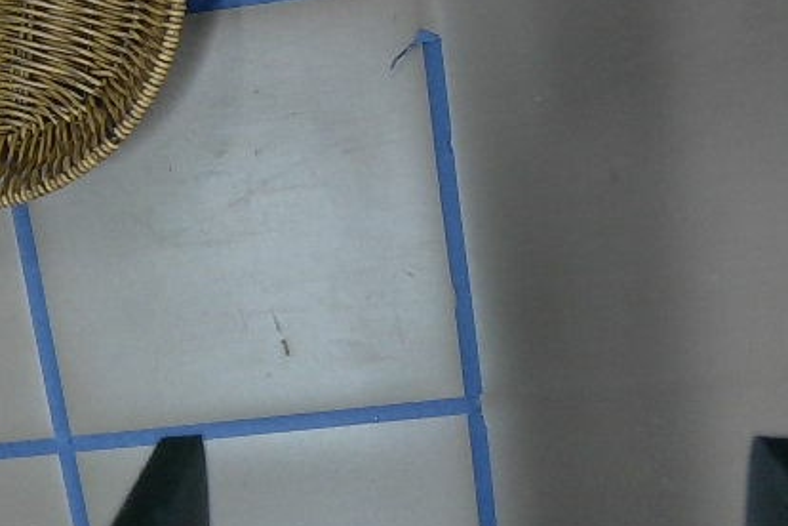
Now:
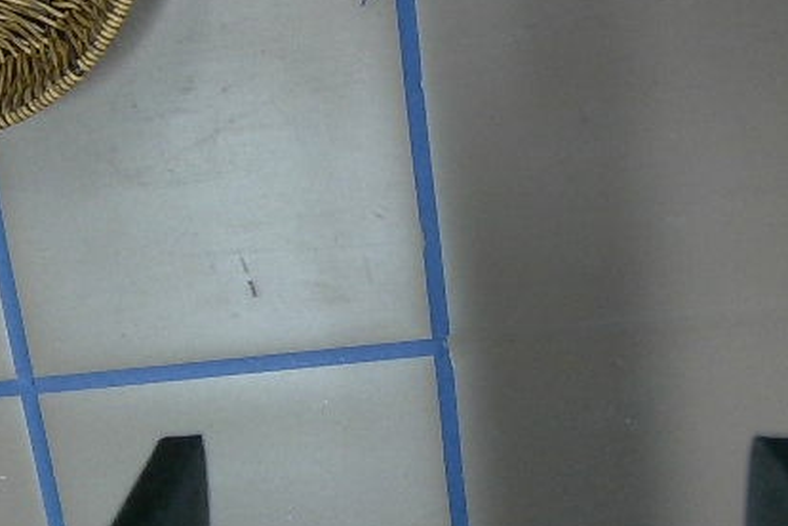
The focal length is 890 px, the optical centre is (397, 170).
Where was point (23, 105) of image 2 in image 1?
[62, 172]
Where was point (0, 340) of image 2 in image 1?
[40, 399]
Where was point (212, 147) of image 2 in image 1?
[245, 209]
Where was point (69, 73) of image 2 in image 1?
[106, 141]
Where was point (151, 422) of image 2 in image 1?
hidden
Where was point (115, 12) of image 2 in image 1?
[150, 81]
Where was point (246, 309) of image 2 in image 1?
[279, 368]
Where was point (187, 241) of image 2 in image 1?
[221, 301]
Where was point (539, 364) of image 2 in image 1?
[573, 423]
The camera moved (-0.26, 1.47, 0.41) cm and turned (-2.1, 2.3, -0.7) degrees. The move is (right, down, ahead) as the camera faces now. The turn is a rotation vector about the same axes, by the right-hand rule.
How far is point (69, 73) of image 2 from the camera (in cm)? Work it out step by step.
In image 1: (106, 141)
Lens distortion: small
With the camera's turn undone = (106, 141) rotated by (2.1, -2.3, 0.7) degrees = (66, 104)
Parallax in y = 104 - 73 = 31 px
Pixels from centre = 104 - 170 = -66 px
Depth = (focal length * move down - pixels from centre * move ahead) / parallax = (890 * 1.47 - (-66) * 0.41) / 31 = (1308.3 - (-27.06)) / 31 = 1335.36 / 31 = 43.1 cm
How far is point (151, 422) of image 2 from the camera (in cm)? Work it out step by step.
In image 1: hidden, so can't triangulate
Estimated depth ~ 50.1 cm
